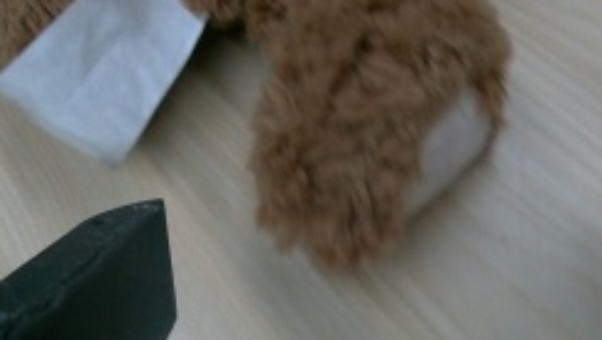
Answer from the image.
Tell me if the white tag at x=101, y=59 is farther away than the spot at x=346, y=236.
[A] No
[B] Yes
[B] Yes
